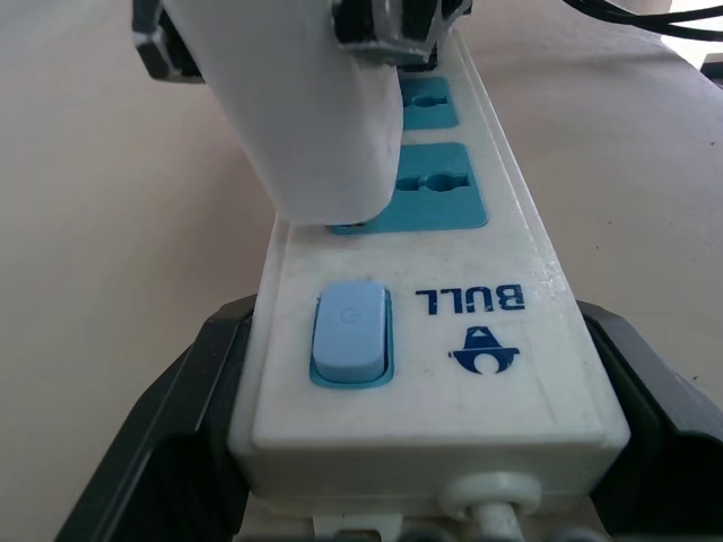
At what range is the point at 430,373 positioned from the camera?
0.213 feet

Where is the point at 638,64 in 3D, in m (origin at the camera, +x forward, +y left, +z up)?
(0.199, -0.125, 0.094)

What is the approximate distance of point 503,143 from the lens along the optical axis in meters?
0.11

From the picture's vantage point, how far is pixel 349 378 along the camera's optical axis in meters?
0.06

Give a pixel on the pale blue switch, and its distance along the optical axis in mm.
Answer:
(349,332), 66 mm

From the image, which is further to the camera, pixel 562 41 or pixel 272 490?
pixel 562 41

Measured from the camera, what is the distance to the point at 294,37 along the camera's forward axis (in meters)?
0.05

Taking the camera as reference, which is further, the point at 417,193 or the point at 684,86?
the point at 684,86

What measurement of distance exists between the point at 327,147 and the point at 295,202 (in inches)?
0.50

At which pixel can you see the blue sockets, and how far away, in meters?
(438, 192), 0.092 meters

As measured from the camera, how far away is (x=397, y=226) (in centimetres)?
8.5

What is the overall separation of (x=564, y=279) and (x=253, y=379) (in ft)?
0.17

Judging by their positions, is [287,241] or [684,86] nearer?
[287,241]

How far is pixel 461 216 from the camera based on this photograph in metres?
0.09

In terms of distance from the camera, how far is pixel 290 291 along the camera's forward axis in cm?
7.7

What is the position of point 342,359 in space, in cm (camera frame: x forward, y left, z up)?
(6.3, 0.3, -1.2)

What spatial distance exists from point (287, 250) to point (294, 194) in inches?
0.61

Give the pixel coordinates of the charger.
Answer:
(305,124)

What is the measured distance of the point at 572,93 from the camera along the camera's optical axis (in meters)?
0.18

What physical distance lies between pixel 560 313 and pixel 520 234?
1.9 centimetres
